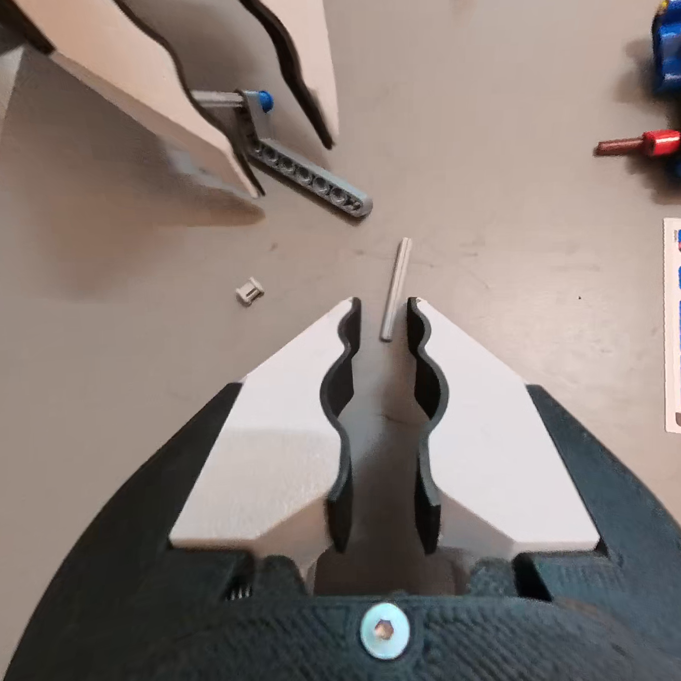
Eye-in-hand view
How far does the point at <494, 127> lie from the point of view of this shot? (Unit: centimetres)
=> 16.3 centimetres
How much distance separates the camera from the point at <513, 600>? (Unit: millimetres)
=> 51 millimetres
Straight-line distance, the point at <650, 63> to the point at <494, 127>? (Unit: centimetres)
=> 7.0 centimetres
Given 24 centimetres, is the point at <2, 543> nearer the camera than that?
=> Yes
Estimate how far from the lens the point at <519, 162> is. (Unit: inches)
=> 6.2 inches
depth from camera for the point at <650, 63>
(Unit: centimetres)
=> 15.7 centimetres
